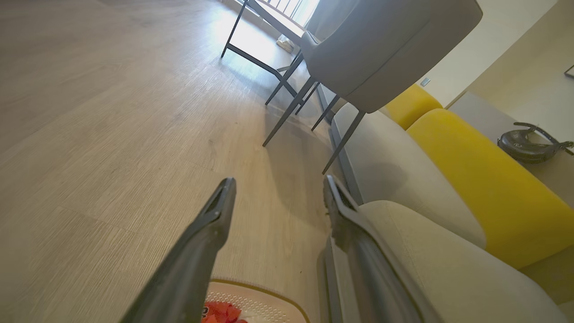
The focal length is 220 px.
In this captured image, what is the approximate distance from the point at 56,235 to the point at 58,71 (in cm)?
64.2

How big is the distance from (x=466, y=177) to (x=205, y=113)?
1.48 m

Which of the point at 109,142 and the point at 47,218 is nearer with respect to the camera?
the point at 47,218

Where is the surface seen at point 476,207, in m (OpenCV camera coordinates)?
(1.013, 0.283, 1.129)

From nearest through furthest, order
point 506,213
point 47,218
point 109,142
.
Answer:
point 47,218, point 109,142, point 506,213

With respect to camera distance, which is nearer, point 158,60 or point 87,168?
point 87,168

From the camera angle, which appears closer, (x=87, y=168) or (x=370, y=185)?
(x=87, y=168)

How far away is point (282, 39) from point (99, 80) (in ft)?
8.79

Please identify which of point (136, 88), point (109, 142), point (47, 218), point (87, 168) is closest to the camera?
point (47, 218)

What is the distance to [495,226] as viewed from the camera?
1022 mm

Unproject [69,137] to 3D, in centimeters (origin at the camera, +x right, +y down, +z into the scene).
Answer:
(-61.8, -4.8, 60.4)

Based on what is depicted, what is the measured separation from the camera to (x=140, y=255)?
503 millimetres

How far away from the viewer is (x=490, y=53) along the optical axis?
5.761ft

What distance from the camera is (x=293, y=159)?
1.19 m

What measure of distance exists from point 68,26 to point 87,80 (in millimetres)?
425

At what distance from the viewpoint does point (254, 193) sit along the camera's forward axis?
0.85m

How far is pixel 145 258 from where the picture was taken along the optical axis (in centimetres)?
50.4

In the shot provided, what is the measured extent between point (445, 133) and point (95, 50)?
2.04m

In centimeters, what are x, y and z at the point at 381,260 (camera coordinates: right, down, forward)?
(2.7, 3.0, 6.1)

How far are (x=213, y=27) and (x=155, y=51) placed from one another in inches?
42.53

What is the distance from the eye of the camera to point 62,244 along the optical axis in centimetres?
43.6

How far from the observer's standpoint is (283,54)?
108.02 inches

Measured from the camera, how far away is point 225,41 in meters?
1.94
